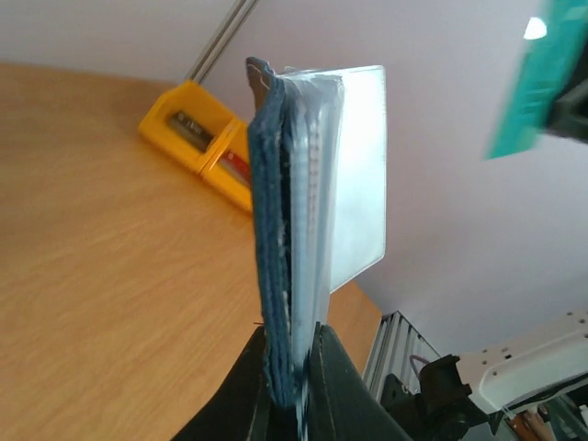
What's the camera depth reading for pixel <60, 96> in centimeters?
Answer: 53.7
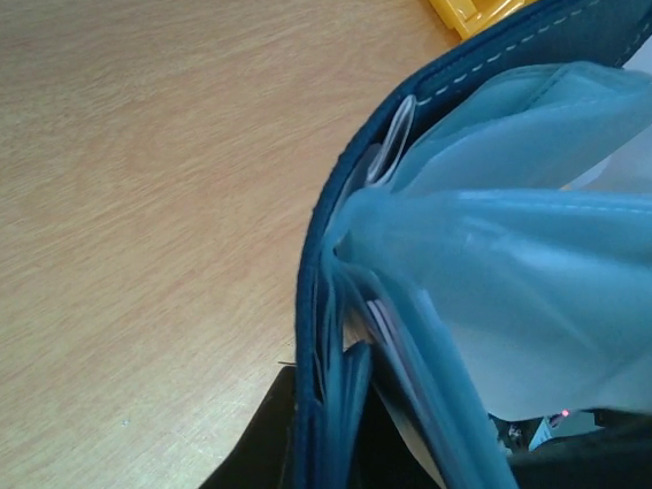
What's the camera depth reading for pixel <78, 374> in centimeters?
Answer: 26.0
